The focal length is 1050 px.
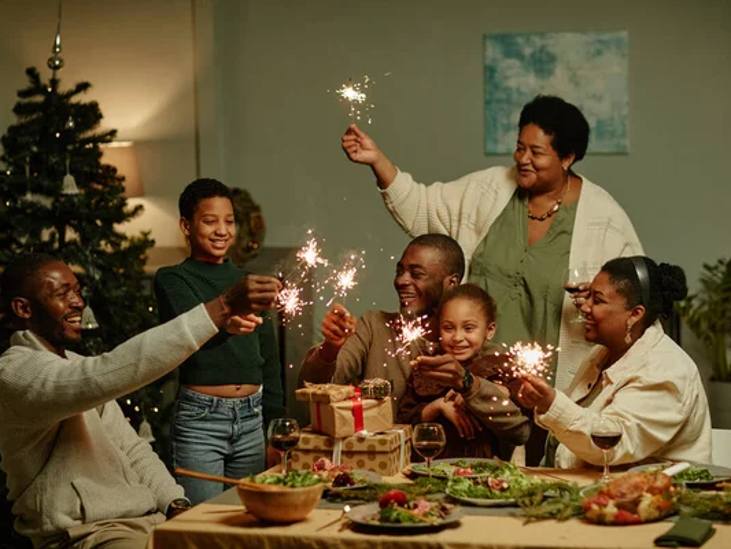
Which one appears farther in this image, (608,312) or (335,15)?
(335,15)

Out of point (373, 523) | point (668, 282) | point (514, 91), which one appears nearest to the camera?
point (373, 523)

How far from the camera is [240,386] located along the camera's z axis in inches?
130

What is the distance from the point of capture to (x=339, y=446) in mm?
2695

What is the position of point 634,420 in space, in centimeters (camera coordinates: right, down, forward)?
(69, 38, 271)

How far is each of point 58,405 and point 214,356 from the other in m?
0.81

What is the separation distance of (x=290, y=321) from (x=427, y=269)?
282 cm

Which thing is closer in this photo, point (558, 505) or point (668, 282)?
point (558, 505)

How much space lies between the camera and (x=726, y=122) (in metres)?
6.10

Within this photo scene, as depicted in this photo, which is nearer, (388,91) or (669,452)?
(669,452)

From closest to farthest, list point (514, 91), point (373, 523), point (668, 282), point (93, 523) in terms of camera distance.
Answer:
point (373, 523) → point (93, 523) → point (668, 282) → point (514, 91)

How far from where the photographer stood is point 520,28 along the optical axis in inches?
243

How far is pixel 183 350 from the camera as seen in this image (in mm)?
2422

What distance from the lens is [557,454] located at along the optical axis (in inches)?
116

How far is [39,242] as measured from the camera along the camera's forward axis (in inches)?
183

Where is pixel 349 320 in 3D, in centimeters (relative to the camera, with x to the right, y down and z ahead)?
(-5, 13, 295)

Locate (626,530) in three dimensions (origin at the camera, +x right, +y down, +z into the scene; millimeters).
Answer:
(521, 511, 2103)

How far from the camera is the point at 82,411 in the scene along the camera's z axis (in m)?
2.52

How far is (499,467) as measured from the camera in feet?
8.63

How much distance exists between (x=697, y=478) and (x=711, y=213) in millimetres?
3969

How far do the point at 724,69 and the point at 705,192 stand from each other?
72cm

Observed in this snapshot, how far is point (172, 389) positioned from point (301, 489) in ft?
12.3

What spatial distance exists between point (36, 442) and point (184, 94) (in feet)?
13.1
